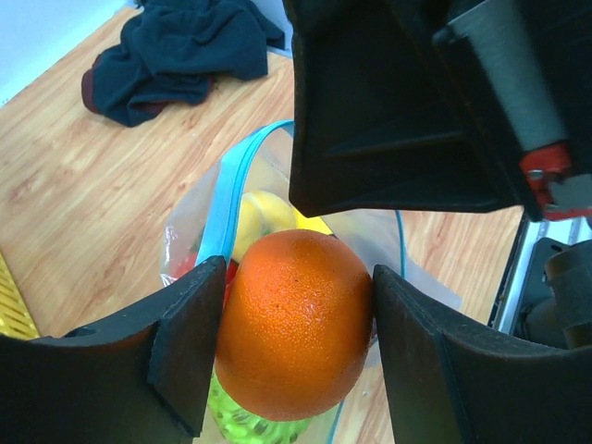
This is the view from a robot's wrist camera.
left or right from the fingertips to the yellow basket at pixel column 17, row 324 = Left.
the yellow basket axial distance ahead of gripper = 0.052 m.
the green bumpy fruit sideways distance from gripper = Left 0.031 m.
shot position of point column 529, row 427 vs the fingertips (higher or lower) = Lower.
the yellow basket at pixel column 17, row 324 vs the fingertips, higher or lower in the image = Lower.
